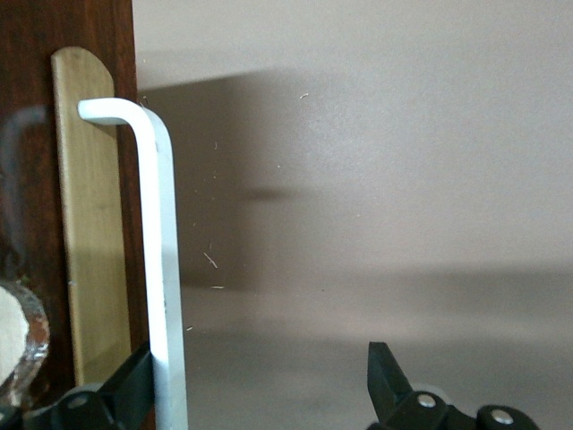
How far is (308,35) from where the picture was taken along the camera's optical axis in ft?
0.820

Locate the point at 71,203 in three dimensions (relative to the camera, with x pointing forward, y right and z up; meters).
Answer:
(0.135, -0.085, 0.006)

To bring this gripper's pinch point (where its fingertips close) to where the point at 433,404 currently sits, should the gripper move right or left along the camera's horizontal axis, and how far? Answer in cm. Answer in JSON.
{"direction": "right", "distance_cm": 5.2}

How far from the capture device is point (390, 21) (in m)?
0.234

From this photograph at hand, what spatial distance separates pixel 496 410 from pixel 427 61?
211mm

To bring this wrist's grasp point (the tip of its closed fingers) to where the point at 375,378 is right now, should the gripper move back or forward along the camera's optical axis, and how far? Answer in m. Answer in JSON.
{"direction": "back", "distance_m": 0.030}

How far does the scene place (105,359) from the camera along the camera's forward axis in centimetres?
14.4

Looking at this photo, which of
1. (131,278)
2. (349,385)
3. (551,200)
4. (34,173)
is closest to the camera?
(34,173)

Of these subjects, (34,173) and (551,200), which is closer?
(34,173)

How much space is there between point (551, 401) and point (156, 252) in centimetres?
26.6

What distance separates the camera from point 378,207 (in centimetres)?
24.7

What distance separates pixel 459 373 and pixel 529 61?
21.0 cm

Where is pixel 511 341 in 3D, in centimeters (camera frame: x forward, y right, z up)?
(23.1, 14.9, -8.2)

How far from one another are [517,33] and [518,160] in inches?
3.11

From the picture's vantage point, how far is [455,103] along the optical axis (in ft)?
0.748

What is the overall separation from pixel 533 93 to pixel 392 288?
0.506ft

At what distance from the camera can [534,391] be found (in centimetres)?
22.9

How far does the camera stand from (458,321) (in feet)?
0.782

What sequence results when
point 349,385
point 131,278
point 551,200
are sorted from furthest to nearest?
point 349,385
point 551,200
point 131,278

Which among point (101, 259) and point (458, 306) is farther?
point (458, 306)

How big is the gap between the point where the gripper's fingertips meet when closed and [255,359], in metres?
0.131

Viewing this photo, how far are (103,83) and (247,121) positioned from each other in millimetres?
129

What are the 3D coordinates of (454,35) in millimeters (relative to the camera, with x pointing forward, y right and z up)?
(225, 108, 120)

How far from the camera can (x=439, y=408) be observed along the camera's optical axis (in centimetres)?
10.0

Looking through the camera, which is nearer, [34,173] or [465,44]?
[34,173]

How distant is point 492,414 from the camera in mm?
95

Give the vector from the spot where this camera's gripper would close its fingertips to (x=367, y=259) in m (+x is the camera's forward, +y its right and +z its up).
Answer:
(0.088, 0.067, 0.033)
